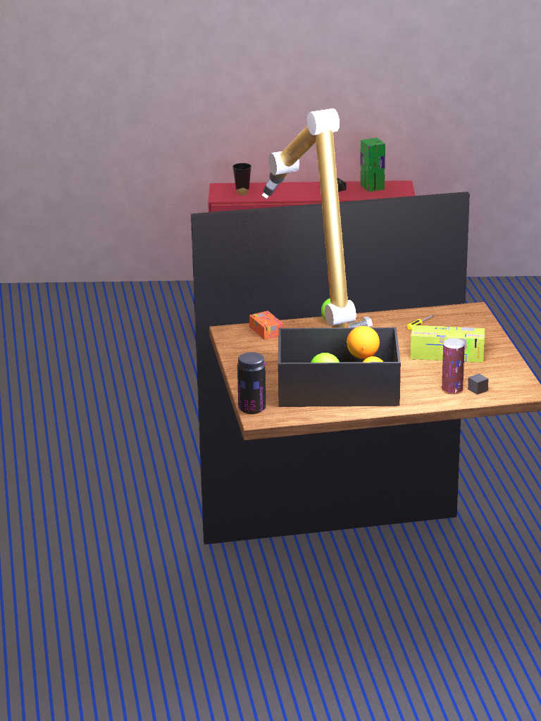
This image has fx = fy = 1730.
In the real world, the longest dimension of the jar is about 0.5 feet.
In the real world, the longest dimension of the can located at <453, 365> is about 0.5 feet.
Measured across, the jar comes to 0.2 feet.
